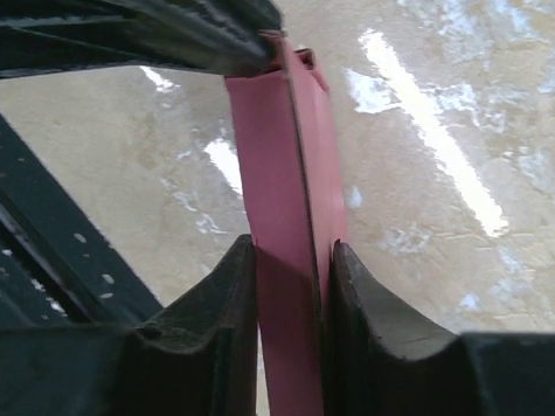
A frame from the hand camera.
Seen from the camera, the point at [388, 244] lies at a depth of 21.6 cm.
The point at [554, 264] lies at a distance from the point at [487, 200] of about 4.7 cm.
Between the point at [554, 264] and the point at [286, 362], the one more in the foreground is the point at [286, 362].
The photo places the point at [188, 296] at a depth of 9.8 cm.
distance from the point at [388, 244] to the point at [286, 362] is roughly 11.0 cm
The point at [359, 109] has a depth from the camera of 20.2 cm.
